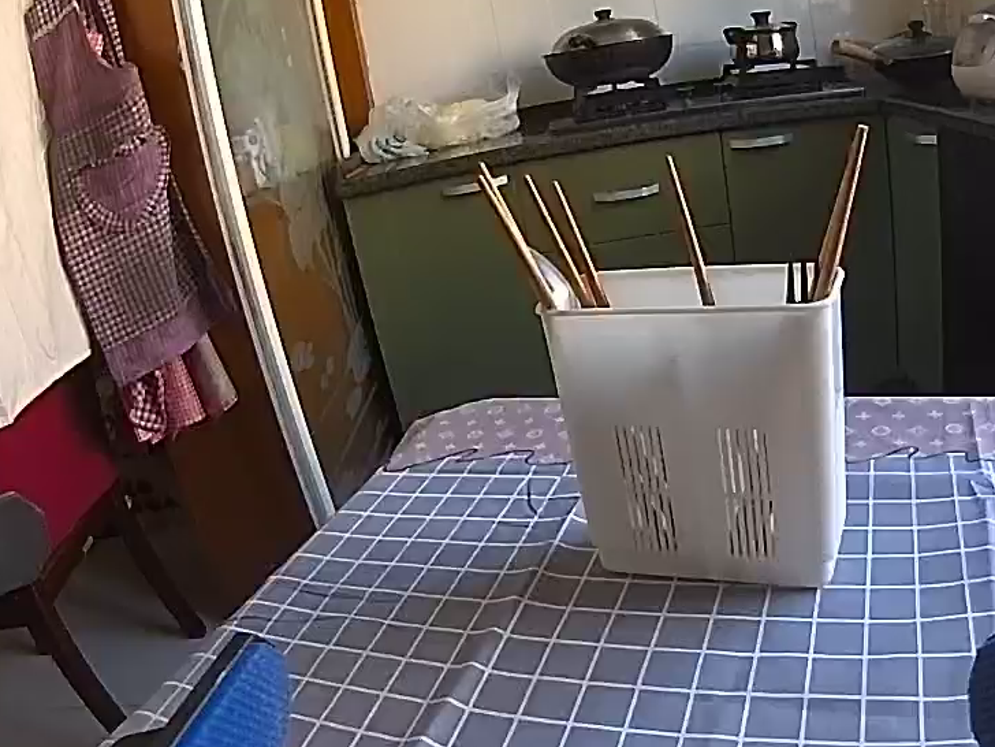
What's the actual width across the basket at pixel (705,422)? 13.9 cm
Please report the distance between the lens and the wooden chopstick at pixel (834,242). 39.4 cm
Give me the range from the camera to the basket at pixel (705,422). 40.3 cm
